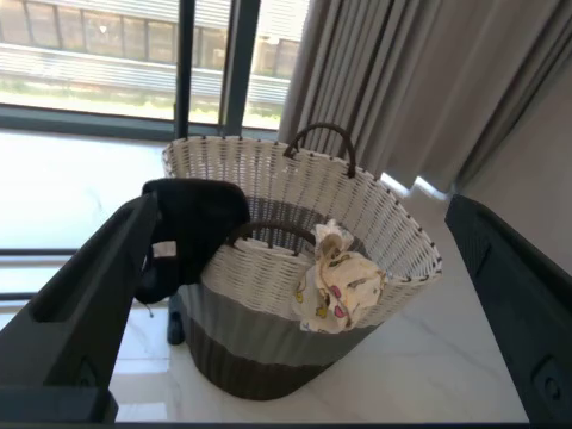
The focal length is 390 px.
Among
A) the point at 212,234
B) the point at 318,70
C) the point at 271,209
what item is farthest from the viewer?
the point at 318,70

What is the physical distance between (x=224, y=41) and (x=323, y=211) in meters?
0.732

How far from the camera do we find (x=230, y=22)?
1175 mm

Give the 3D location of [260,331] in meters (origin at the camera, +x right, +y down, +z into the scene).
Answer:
(-0.042, 0.194, 0.635)

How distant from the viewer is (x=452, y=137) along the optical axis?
4.758 feet

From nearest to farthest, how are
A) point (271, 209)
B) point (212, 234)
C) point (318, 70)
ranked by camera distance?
point (212, 234) < point (271, 209) < point (318, 70)

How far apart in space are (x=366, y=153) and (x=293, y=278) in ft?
3.121

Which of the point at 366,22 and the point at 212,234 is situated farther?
the point at 366,22

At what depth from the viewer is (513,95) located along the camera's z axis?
4.390 feet

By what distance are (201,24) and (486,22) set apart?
895 mm

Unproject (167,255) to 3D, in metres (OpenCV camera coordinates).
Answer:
(-0.159, 0.055, 0.511)

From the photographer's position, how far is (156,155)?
1281mm

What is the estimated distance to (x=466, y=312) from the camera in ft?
3.838

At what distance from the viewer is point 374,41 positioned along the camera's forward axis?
116.8 cm

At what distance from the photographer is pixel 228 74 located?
124.6 cm

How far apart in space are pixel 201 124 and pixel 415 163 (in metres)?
0.826

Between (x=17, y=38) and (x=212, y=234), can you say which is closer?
(x=212, y=234)

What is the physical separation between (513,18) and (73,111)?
1.432 m

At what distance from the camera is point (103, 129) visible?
1.258 metres

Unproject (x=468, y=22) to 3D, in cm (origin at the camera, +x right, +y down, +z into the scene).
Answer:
(57.4, -60.5, 121.8)

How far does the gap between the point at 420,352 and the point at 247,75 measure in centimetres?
97.8

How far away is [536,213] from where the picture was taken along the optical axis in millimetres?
1225

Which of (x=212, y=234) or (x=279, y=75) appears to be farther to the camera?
(x=279, y=75)
